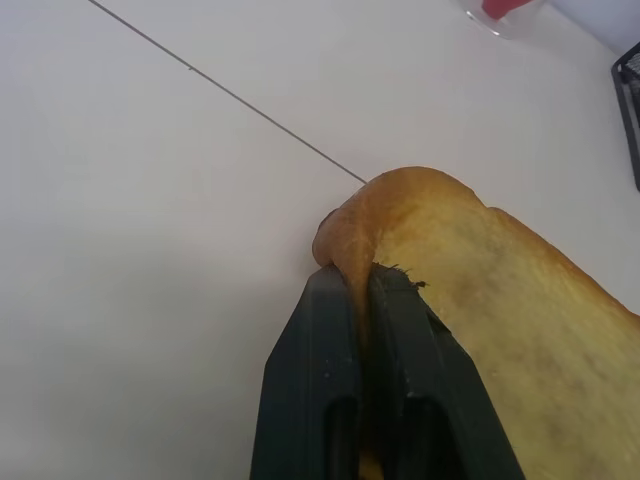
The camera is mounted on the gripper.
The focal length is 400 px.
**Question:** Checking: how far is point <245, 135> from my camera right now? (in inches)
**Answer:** 6.3 in

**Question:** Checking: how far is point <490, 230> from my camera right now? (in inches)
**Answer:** 5.0 in

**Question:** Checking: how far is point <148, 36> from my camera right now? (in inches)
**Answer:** 6.6 in

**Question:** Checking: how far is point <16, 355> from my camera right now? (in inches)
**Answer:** 3.7 in

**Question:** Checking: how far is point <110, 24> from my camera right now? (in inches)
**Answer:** 6.4 in

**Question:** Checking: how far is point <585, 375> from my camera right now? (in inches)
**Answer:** 4.4 in

